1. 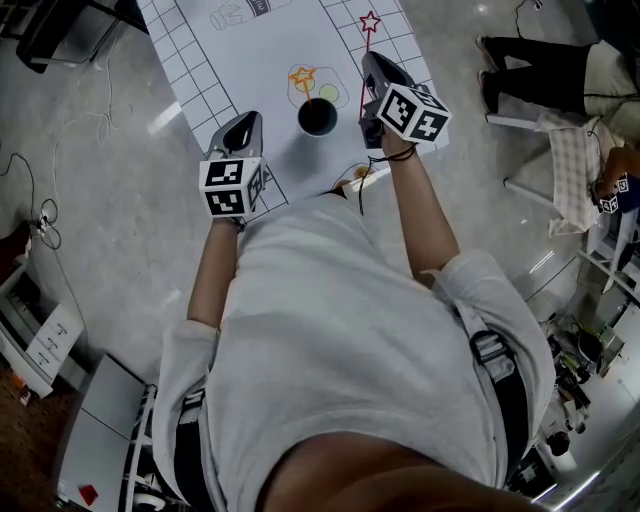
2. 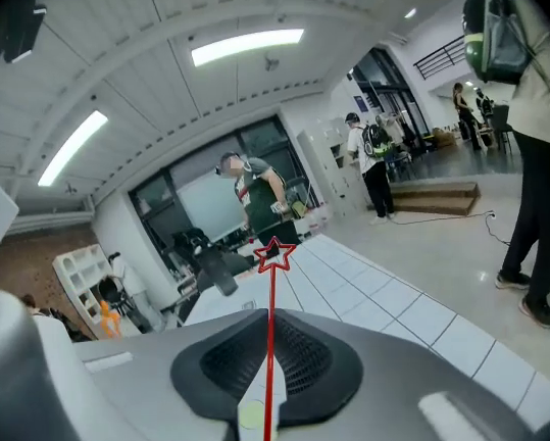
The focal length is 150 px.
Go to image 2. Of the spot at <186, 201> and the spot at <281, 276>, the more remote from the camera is the spot at <186, 201>.
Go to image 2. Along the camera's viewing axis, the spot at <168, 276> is 2.7 m out.
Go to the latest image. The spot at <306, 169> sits 3.1 m from the camera.
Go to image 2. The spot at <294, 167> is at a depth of 3.2 m.
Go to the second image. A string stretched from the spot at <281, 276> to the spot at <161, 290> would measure 3.3 m.
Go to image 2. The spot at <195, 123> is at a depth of 2.4 m.
